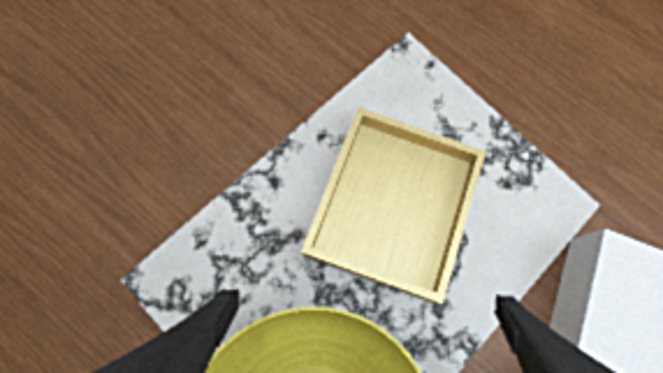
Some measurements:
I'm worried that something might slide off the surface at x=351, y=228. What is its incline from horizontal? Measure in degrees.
0

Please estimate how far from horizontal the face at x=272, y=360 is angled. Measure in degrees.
37

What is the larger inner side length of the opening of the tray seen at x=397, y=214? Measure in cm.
12

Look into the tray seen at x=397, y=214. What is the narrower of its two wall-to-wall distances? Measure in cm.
11

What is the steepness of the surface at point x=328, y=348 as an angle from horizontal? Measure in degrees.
37

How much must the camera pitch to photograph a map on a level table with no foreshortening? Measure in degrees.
14

